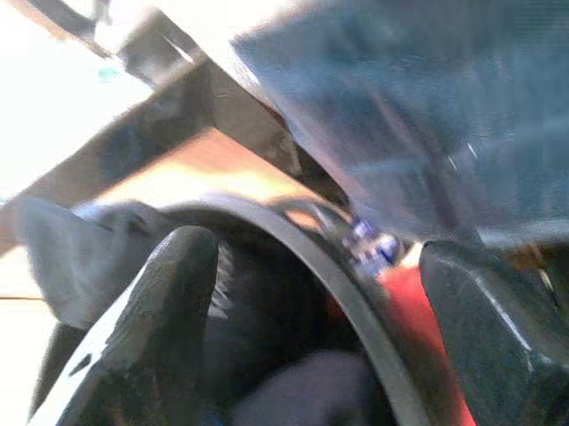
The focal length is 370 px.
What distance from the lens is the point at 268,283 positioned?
0.247 meters

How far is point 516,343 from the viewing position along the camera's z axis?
62mm

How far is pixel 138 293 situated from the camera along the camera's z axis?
66 millimetres

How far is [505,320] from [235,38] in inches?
9.51

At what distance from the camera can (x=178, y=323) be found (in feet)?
0.229

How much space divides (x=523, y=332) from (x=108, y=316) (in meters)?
0.070

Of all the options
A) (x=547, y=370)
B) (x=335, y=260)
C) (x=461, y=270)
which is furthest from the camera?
(x=335, y=260)

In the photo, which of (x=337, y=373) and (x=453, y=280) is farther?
(x=337, y=373)

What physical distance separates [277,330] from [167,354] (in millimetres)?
175

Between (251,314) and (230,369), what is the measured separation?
34 mm

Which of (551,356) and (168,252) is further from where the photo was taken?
(168,252)

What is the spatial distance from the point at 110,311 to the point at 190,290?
16 millimetres

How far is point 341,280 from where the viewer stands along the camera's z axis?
0.166 meters

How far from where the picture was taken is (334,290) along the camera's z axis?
168mm

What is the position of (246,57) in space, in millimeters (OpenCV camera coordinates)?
(-28, -117, 277)

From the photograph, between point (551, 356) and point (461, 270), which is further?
point (461, 270)

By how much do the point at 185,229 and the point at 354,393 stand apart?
0.109 meters

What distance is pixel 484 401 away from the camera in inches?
2.81

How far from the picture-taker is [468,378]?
0.078 metres

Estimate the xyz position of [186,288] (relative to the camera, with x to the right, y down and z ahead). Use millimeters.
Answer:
(-20, 15, 75)

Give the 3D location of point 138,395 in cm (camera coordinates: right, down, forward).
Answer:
(-2.4, 3.0, 6.0)

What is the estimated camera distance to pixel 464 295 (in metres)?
0.078

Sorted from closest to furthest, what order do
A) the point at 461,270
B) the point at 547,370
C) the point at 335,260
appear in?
the point at 547,370 < the point at 461,270 < the point at 335,260
